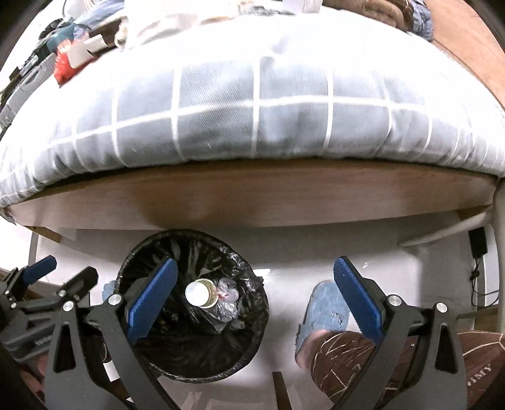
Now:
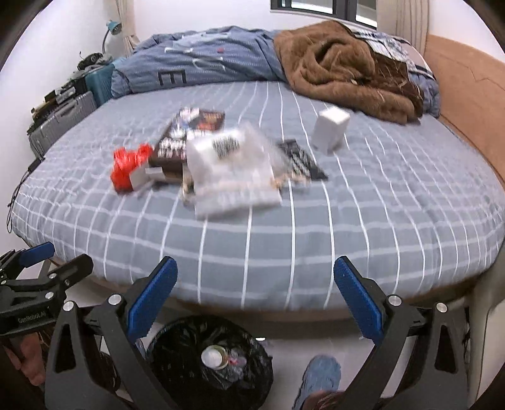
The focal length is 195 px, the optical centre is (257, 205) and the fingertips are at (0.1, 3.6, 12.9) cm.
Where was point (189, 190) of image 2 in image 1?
[124, 34]
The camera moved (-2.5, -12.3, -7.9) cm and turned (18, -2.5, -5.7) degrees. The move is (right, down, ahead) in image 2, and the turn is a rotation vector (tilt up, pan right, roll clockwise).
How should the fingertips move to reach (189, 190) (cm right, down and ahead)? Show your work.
Match in image 1: (124, 34)
Lens distortion: too large to triangulate
Depth ≈ 23.1 cm
Right of the camera ≈ -8.4 cm
Down from the camera ≈ -1.9 cm
From the fingertips = (right, down, depth) − fingertips = (-8.4, -1.9, 23.1) − (0.1, 3.6, 12.9) = (-8.5, -5.5, 10.2) cm
Between the fingers? no
